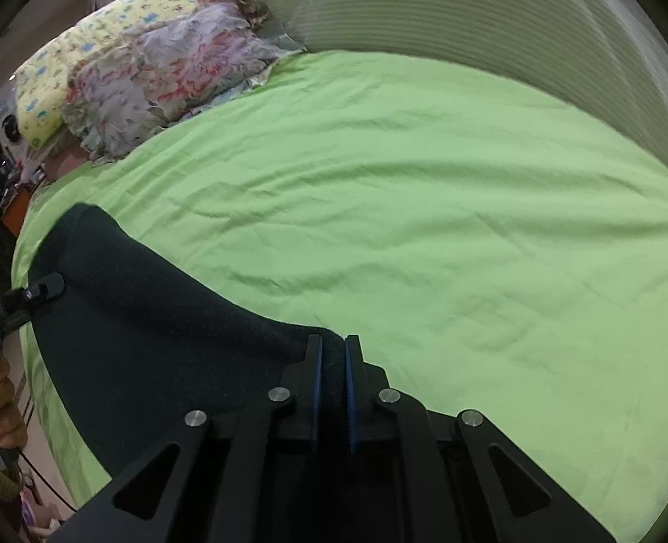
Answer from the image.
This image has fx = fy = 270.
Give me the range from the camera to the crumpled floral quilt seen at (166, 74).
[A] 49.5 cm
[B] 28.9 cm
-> [B] 28.9 cm
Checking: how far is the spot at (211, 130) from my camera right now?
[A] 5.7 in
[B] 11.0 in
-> [B] 11.0 in
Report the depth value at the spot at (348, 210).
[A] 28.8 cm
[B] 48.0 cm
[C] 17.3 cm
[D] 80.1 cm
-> [C] 17.3 cm
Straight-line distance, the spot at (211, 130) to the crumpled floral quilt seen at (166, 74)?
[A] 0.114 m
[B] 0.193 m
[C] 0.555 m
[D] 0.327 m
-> [B] 0.193 m
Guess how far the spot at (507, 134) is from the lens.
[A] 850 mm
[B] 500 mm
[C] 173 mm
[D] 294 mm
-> [C] 173 mm
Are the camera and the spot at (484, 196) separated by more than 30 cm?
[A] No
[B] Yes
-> [A] No
